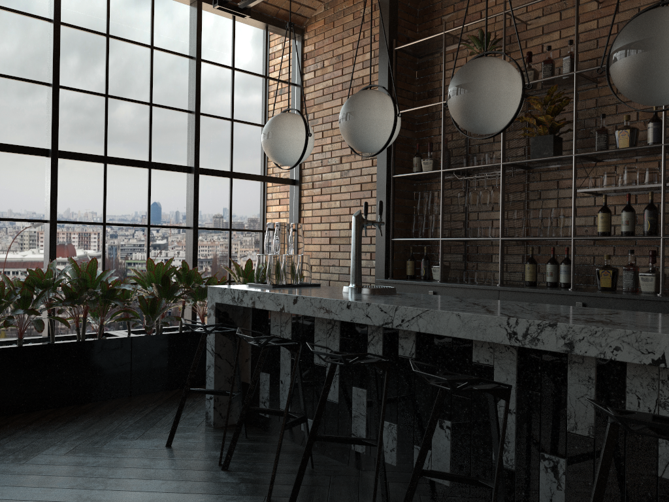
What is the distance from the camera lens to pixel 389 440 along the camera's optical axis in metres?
2.83

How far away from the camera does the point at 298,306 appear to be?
3043 mm

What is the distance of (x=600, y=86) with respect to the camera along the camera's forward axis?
4.23m

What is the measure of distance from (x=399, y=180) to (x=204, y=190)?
1.83 m

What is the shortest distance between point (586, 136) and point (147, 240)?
145 inches

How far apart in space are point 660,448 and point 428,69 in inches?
166

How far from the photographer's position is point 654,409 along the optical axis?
6.38 ft

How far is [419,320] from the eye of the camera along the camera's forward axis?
244 centimetres

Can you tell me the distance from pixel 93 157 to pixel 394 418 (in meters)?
3.40

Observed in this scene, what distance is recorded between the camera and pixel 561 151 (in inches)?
168

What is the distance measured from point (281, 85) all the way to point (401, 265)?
7.60ft

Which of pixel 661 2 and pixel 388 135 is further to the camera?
pixel 388 135

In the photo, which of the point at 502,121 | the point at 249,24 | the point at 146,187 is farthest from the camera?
the point at 249,24

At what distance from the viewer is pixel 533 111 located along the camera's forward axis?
15.1 feet

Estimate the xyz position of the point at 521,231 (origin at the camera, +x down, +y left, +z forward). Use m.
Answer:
(-0.15, -1.41, 4.36)

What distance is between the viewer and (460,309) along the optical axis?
241 centimetres

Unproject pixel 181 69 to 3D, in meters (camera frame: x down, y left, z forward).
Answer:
(-1.66, 1.40, 5.31)

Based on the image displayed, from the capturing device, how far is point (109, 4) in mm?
4856

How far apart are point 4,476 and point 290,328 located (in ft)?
5.31

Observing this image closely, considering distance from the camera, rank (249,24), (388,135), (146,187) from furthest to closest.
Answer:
(249,24) → (146,187) → (388,135)

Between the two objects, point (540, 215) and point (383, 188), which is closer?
point (540, 215)

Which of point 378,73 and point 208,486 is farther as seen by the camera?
point 378,73

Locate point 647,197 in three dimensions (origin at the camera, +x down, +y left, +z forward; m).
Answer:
(-0.37, -2.14, 3.97)
